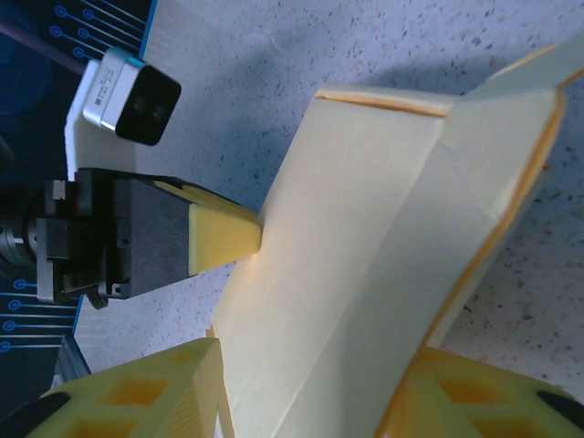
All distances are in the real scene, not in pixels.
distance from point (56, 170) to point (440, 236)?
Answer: Roughly 732 mm.
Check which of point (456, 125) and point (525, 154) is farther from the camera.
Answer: Point (456, 125) is more distant.
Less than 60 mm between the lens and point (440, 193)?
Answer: no
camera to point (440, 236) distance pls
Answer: It's roughly 83 mm from the lens.
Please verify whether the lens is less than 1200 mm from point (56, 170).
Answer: yes
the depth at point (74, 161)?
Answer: About 187 mm from the camera.
